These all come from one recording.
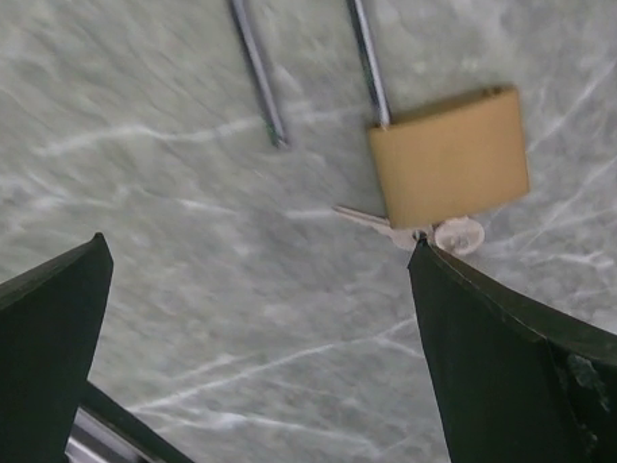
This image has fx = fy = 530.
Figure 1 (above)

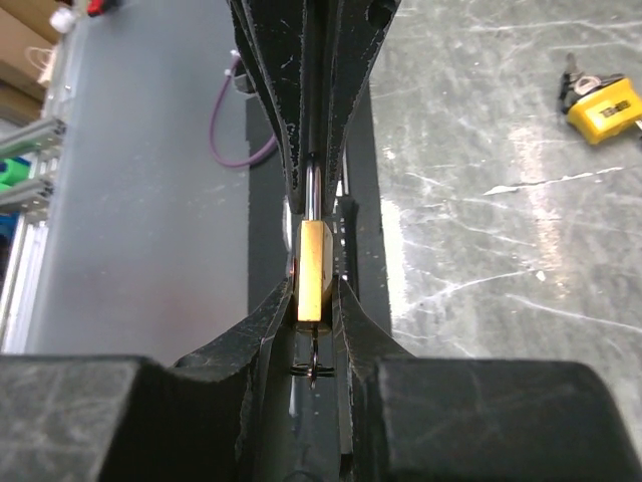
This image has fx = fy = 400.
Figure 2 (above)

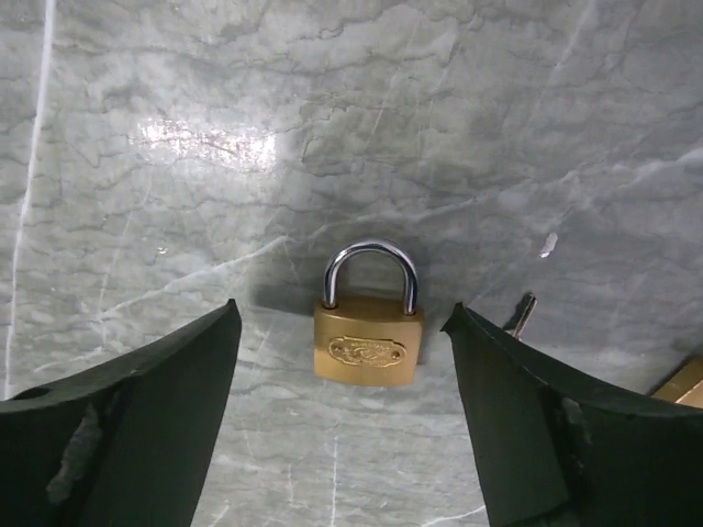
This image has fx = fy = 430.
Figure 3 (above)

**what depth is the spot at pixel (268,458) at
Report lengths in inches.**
Approximately 8.3 inches.

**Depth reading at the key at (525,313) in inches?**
5.7 inches or so.

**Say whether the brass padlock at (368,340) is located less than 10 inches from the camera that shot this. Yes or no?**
Yes

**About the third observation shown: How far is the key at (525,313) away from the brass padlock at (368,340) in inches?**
Roughly 2.1 inches.

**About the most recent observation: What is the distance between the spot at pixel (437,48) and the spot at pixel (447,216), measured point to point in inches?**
Looks like 1.8 inches.

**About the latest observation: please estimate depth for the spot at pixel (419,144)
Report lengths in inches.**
Its depth is about 4.8 inches.

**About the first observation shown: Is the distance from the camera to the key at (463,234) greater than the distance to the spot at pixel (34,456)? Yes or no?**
Yes

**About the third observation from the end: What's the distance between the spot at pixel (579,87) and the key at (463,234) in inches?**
About 2.9 inches.

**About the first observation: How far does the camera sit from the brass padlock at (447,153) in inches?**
I'd estimate 8.0 inches.

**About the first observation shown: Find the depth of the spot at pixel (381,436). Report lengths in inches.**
12.1 inches.

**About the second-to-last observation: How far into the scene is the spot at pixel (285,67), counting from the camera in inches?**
It's 4.5 inches away.

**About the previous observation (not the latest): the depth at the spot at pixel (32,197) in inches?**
It's 25.0 inches away.

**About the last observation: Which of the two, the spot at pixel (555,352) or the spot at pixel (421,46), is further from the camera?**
It's the spot at pixel (555,352).

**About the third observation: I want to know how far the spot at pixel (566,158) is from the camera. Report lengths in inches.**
It's roughly 4.6 inches from the lens.

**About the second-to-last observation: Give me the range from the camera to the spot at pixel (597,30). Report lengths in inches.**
14.8 inches or so.

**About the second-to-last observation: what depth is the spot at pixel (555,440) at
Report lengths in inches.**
It's roughly 1.2 inches from the lens.

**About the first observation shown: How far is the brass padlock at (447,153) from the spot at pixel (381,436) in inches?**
Just about 7.0 inches.

